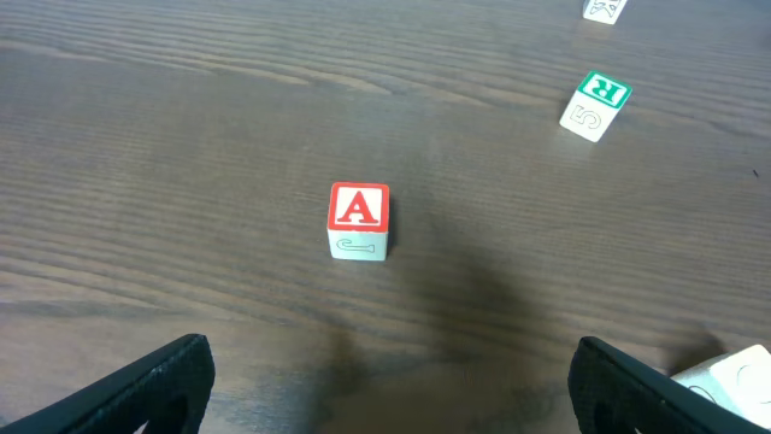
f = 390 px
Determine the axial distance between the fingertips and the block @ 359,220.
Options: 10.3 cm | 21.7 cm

10.3 cm

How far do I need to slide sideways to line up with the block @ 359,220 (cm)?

left: 1.4 cm

